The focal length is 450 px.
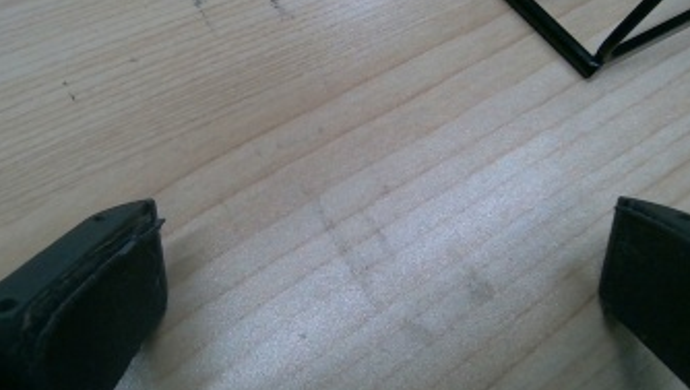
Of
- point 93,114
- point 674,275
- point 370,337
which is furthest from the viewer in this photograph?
point 93,114

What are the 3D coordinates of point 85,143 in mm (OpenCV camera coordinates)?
(-68, -14, 116)

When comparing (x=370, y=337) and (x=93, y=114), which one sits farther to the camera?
(x=93, y=114)

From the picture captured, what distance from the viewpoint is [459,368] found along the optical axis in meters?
0.09

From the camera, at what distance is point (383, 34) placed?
132 mm

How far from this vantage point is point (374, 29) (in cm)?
13.3

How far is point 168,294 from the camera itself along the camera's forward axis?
0.323 ft

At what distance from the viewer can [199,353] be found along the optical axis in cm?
9.3

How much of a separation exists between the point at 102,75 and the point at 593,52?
141mm

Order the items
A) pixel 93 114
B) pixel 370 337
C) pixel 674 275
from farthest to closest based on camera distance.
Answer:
pixel 93 114 → pixel 370 337 → pixel 674 275

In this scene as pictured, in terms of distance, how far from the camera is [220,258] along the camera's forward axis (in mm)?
102

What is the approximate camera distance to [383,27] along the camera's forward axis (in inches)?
5.25

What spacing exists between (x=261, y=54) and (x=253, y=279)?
66mm

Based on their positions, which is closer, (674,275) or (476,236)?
(674,275)

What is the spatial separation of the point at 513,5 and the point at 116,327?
0.14m

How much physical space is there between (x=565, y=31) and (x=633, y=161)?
0.04 metres

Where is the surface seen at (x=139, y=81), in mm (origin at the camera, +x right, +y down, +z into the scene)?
(-58, -32, 125)

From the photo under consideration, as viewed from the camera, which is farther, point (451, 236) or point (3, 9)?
point (3, 9)

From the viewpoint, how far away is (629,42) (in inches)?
5.03

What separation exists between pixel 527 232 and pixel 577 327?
0.02 metres

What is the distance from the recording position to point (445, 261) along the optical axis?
10.2 centimetres

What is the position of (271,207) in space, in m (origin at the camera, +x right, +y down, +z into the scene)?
(-0.018, 0.003, 0.108)

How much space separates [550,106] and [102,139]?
0.12 m
